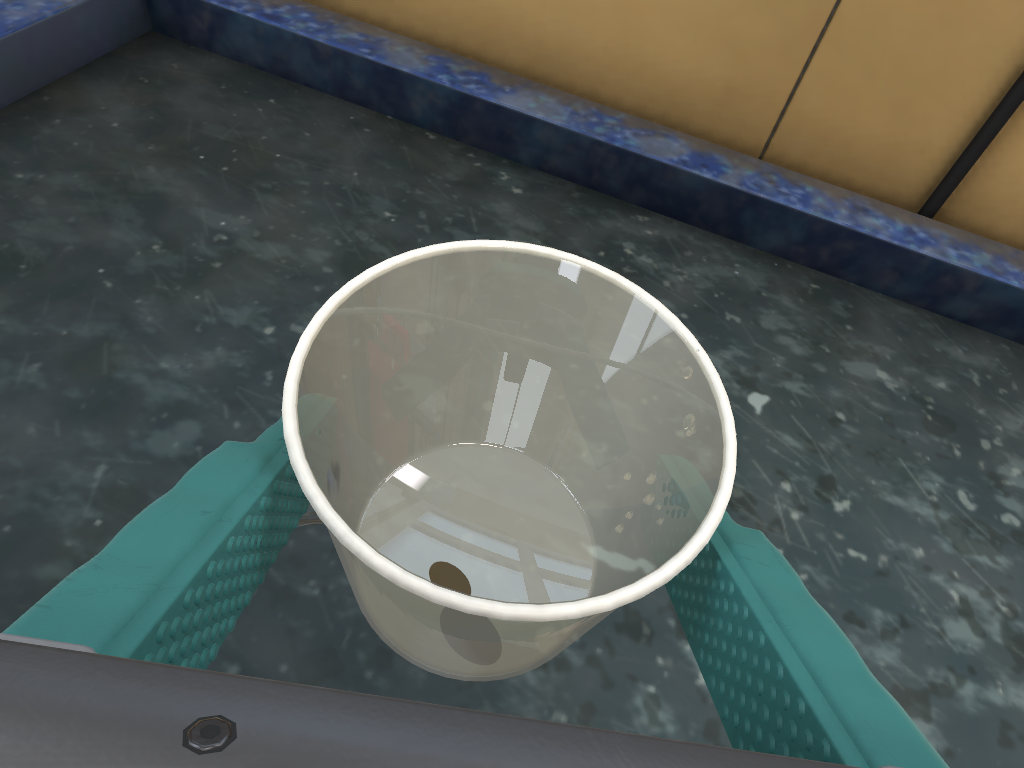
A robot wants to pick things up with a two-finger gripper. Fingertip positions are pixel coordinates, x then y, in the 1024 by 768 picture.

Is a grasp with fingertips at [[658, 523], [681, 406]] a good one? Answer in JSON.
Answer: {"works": false, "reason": "finger_hits_object"}

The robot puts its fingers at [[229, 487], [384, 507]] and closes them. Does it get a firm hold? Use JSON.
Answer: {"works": true}

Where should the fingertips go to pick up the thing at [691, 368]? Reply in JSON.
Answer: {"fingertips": [[580, 449], [752, 467]]}

